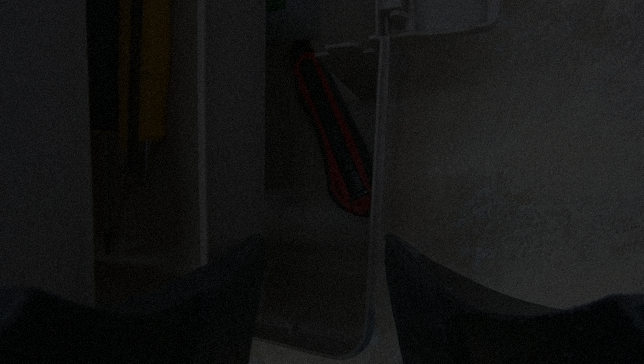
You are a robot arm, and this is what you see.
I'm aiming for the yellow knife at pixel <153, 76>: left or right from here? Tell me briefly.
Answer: From what I can see, left.
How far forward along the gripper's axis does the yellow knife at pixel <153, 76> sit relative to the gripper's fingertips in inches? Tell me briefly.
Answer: About 3.0 inches, forward only.
